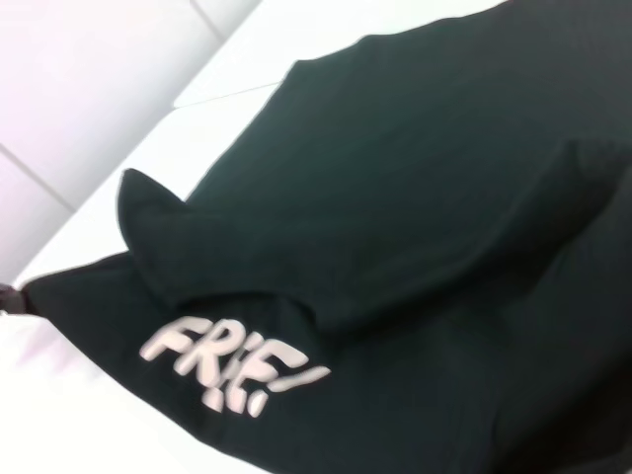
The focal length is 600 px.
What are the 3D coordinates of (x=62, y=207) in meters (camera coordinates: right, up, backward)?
(-0.390, 0.047, -0.907)

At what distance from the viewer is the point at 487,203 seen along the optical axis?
1.235ft

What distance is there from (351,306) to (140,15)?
2.524ft

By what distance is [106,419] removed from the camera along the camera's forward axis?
452mm

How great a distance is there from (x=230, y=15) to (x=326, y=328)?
839 millimetres

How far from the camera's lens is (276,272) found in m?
0.428

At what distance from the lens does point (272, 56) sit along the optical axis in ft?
2.708

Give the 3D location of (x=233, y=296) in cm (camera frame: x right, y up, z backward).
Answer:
(-6.5, -4.3, -43.8)

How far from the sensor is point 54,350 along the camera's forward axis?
1.916ft

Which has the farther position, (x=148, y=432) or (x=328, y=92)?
(x=328, y=92)

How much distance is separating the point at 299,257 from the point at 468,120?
0.521 feet

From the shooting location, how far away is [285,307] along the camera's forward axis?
40.1 centimetres

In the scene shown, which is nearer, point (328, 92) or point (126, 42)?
point (328, 92)

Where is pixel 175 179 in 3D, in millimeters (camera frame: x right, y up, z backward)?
(-176, 71, -719)

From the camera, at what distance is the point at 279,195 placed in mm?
510

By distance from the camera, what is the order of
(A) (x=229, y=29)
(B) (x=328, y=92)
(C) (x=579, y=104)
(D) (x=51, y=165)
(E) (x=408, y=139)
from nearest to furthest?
(C) (x=579, y=104)
(E) (x=408, y=139)
(B) (x=328, y=92)
(D) (x=51, y=165)
(A) (x=229, y=29)

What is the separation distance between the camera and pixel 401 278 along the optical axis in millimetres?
362

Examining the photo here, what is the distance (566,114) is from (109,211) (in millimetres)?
588

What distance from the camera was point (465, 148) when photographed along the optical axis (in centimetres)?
42.1

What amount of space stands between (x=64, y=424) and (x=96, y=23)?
25.75 inches

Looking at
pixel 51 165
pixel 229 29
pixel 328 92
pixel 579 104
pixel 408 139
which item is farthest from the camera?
pixel 229 29

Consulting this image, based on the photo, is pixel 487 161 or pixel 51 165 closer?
pixel 487 161

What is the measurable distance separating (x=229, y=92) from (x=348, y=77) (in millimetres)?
283
